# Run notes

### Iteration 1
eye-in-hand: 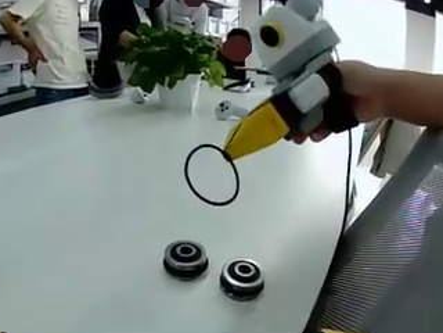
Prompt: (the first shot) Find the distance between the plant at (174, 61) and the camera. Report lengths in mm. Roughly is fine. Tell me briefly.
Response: Looks like 892 millimetres.

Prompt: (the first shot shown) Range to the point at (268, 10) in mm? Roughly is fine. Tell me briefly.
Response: 253 millimetres, roughly.


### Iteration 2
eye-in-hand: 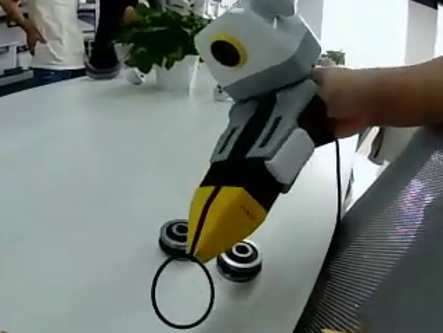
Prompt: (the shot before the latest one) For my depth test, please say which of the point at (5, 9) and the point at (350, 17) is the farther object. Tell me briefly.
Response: I think the point at (350, 17).


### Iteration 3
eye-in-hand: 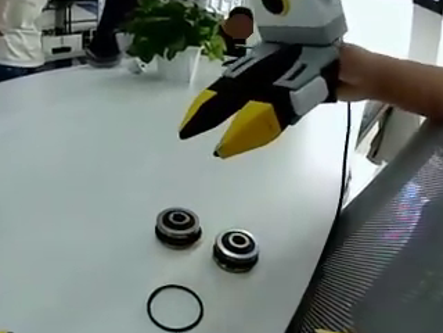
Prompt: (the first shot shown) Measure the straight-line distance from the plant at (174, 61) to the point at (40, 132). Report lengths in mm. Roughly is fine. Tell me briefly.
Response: Close to 463 millimetres.

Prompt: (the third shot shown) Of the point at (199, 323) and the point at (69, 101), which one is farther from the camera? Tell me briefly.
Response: The point at (69, 101), I'd say.

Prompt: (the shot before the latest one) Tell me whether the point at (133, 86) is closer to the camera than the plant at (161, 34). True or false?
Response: False

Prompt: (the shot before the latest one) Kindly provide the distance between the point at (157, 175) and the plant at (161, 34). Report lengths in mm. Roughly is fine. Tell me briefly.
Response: Straight line: 626 millimetres.

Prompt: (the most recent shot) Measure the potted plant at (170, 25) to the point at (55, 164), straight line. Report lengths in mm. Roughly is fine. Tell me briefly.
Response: Straight line: 650 millimetres.

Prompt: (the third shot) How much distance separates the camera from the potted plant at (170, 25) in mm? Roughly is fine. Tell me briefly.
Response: Looks like 839 millimetres.

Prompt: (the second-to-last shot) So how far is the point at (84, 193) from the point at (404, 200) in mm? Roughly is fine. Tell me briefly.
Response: It's about 393 millimetres.

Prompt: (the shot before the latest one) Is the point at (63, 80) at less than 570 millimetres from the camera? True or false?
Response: False

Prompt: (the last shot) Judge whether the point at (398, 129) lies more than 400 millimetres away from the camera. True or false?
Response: True

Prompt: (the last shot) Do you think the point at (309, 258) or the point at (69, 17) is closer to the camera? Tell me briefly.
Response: I'd say the point at (309, 258).

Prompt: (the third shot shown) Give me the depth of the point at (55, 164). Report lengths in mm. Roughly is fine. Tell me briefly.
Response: The depth is 368 millimetres.

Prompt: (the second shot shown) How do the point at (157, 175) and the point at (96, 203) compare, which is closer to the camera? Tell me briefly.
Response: It's the point at (96, 203).

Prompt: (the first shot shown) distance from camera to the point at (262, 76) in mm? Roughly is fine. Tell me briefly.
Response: It's about 2262 millimetres away.

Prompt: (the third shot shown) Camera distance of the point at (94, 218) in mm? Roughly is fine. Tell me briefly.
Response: About 280 millimetres from the camera.

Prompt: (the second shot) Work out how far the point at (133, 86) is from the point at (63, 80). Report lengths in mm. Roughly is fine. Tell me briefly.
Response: My estimate is 484 millimetres.

